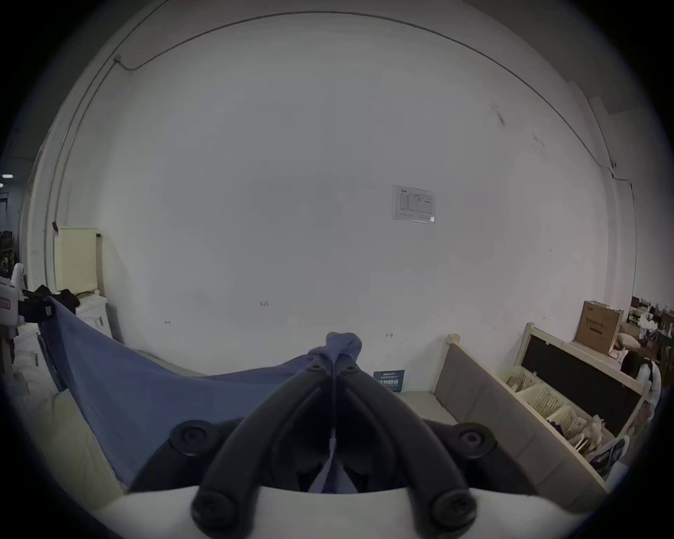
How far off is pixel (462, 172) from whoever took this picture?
about 0.856 m
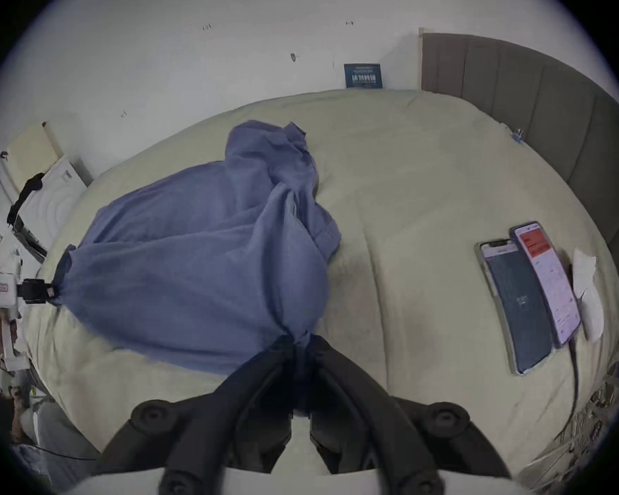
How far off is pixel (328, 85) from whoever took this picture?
about 0.777 m
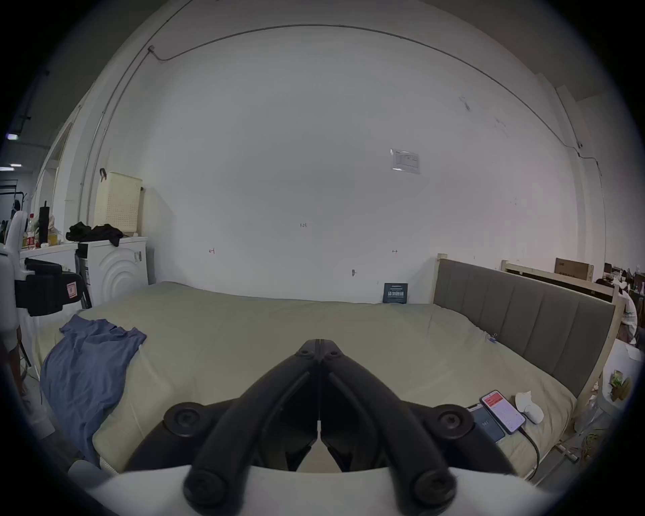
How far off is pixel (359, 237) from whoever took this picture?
about 1.227 m
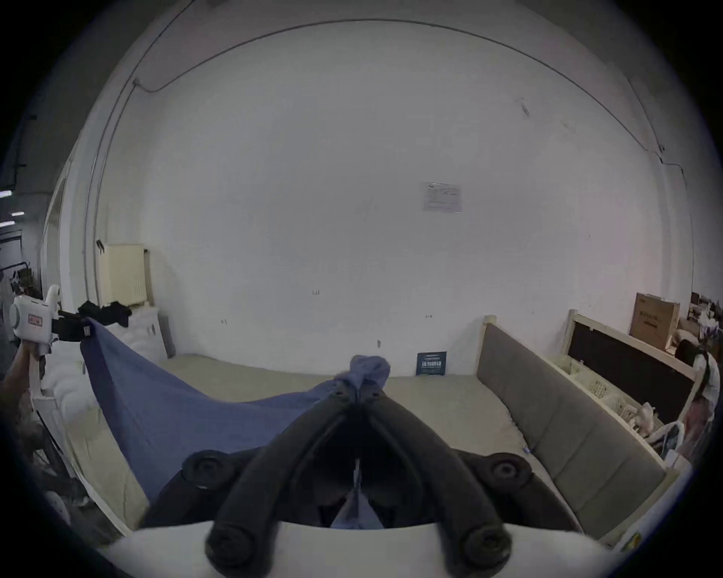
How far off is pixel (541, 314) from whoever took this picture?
about 1.132 m
